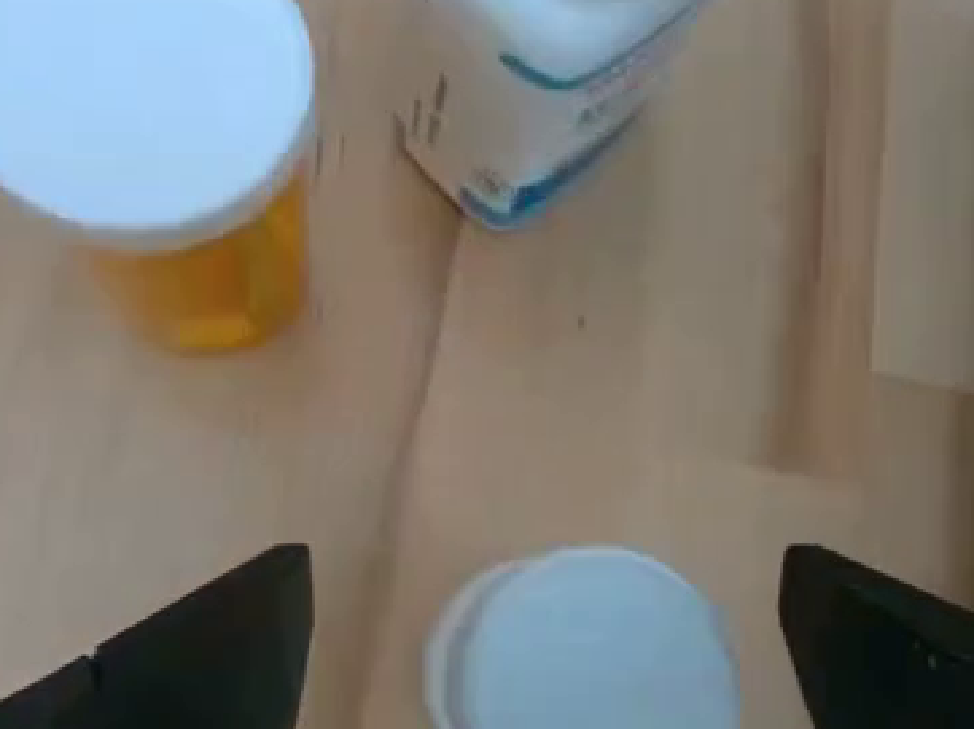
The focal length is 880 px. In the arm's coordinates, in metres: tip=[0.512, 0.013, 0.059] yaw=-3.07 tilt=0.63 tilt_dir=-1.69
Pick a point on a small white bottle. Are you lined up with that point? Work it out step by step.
Small white bottle: pixel (593, 687)
Going straight down, the gripper lands at: (560, 576)
Error right in the image ≈ 0.002 m
Error up in the image ≈ -0.013 m
Image right, in the arm's axes = (cos(yaw), sin(yaw)) = (cos(-3.07), sin(-3.07)) = (-0.997, -0.072)
Image up, in the arm's axes = (-sin(yaw), cos(yaw)) = (0.072, -0.997)
Move = error right × image right + error up × image up = 0.002 × (-0.997, -0.072) + (-0.013) × (0.072, -0.997) = (-0.003, 0.013) m
New position = tip + move = (0.512, 0.013) + (-0.003, 0.013) = (0.509, 0.026) m
Distance to move = √((-0.003)² + 0.013²) = 0.013 m
Lined up (within 0.02 m)? 0.013 < 0.02, so yes
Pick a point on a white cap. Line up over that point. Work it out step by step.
White cap: pixel (160, 138)
Going straight down, the gripper lands at: (560, 576)
Error right in the image ≈ -0.050 m
Error up in the image ≈ 0.052 m
Image right, in the arm's axes = (cos(yaw), sin(yaw)) = (cos(-3.07), sin(-3.07)) = (-0.997, -0.072)
Image up, in the arm's axes = (-sin(yaw), cos(yaw)) = (0.072, -0.997)
Move = error right × image right + error up × image up = -0.050 × (-0.997, -0.072) + 0.052 × (0.072, -0.997) = (0.054, -0.048) m
New position = tip + move = (0.512, 0.013) + (0.054, -0.048) = (0.566, -0.035) m
Distance to move = √(0.054² + (-0.048)²) = 0.072 m
Lined up before moving (within 0.02 m)? 0.072 ≥ 0.02, so no
